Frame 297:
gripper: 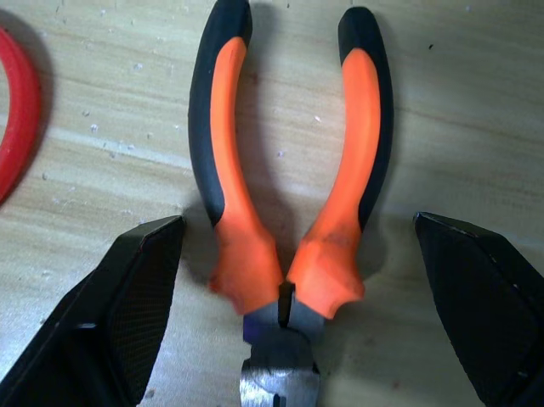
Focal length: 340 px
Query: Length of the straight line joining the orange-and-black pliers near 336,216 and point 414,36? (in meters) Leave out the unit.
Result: 0.074
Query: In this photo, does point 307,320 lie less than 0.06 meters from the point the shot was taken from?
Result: No.
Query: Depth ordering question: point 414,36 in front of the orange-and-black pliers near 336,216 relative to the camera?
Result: No.
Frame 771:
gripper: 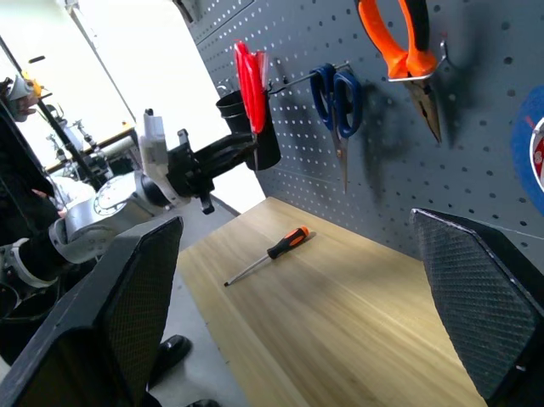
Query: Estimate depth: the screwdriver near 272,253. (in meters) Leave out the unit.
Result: 0.619
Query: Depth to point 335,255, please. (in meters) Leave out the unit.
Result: 0.553
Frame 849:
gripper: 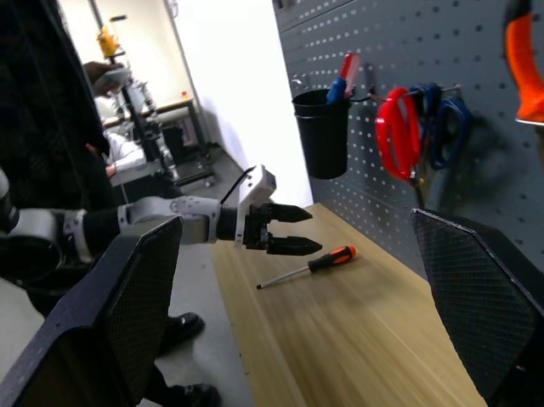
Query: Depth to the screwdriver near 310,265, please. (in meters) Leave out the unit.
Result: 0.584
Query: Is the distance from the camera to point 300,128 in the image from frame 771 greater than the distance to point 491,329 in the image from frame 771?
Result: Yes.
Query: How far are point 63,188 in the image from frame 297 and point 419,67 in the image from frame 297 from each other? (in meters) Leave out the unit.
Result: 0.125
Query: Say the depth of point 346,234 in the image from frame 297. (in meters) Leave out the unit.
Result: 0.092
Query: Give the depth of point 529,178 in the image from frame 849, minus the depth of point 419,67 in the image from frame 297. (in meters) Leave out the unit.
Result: 0.172
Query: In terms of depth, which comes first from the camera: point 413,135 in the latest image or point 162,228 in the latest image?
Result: point 162,228 in the latest image
